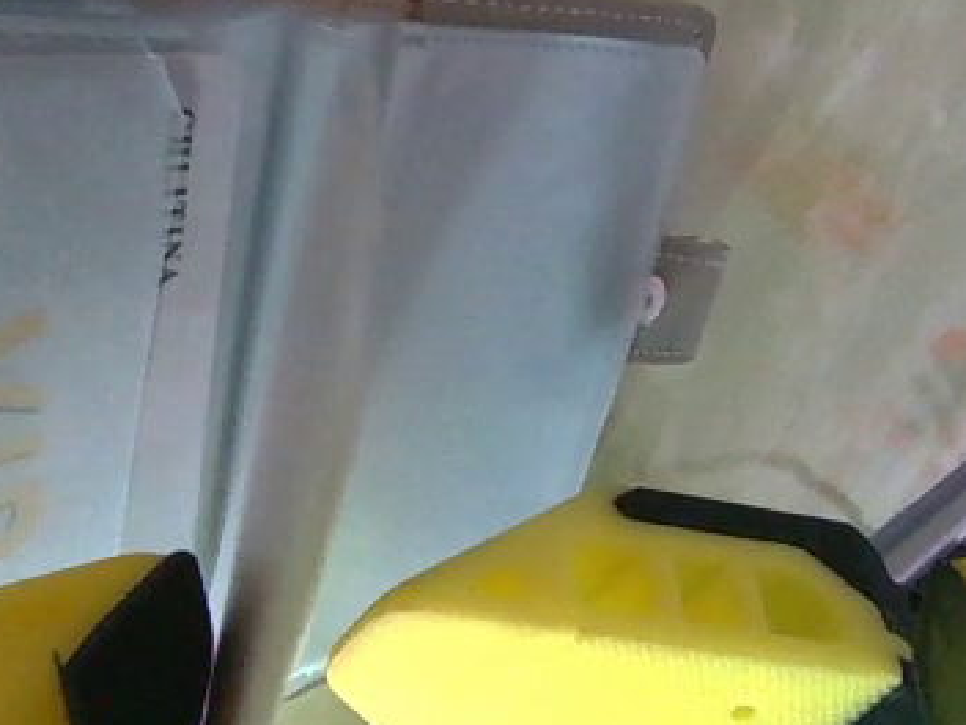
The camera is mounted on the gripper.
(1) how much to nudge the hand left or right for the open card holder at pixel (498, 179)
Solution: Just about 0.4 inches to the left.
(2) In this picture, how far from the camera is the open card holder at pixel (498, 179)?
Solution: It's roughly 5.6 inches from the lens.
